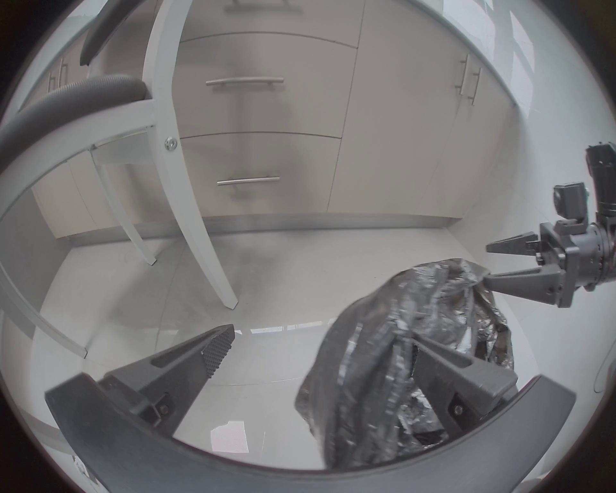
For this image, is the surface at (172, 217) less than 85 centimetres away from the camera?
A) No
B) Yes
Answer: B
From this vantage point, how far off is the surface at (287, 201)?
A) 26.8 centimetres
B) 136.3 centimetres
C) 46.1 centimetres
D) 79.3 centimetres
Answer: C
The surface at (241, 274) or the surface at (363, 248), which one's closer?
A) the surface at (363, 248)
B) the surface at (241, 274)
Answer: B
Pick the nearer of the surface at (420, 182) and the surface at (387, 135).
A) the surface at (420, 182)
B) the surface at (387, 135)
Answer: B
How far off is the surface at (401, 260) from whoever took this picture?
A) 55.8 centimetres
B) 366.0 centimetres
C) 195.6 centimetres
D) 104.5 centimetres
Answer: A
Measure how far the surface at (363, 248) and the surface at (420, 182) are from each other.
A) 31.5 centimetres
B) 61.0 centimetres
Answer: A
